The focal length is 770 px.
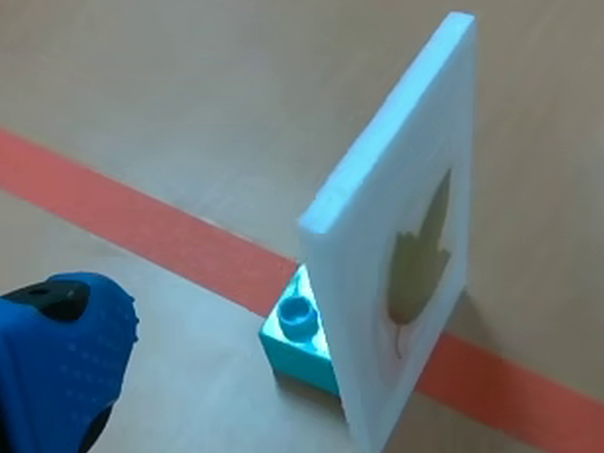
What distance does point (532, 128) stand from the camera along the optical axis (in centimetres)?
23.9

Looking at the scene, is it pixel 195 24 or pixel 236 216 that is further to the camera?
pixel 195 24

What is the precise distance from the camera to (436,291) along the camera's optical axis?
18.3 centimetres

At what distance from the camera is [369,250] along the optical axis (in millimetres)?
135

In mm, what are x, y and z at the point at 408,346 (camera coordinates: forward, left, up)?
(177, -25, -28)

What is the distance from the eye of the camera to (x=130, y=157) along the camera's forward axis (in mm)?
244

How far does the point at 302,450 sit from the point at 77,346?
9.9 cm

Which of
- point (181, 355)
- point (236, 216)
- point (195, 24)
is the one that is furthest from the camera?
point (195, 24)

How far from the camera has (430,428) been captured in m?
0.187

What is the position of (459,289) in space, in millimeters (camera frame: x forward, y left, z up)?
(203, -42, -17)

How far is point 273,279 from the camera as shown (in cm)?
21.5

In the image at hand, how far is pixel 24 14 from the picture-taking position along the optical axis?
11.27 inches

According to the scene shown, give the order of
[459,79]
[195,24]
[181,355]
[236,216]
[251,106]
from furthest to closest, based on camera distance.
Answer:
[195,24] → [251,106] → [236,216] → [181,355] → [459,79]

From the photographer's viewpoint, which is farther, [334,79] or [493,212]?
[334,79]

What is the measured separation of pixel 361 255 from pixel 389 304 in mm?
25

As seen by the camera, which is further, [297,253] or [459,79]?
[297,253]

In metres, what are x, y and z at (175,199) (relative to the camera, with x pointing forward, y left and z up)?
(0.234, 0.037, 0.008)

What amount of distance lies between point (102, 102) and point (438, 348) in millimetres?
136

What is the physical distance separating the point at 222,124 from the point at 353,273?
129 millimetres

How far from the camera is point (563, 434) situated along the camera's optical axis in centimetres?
18.2

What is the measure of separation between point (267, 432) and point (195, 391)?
22 millimetres

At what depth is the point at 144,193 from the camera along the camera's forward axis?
236 millimetres
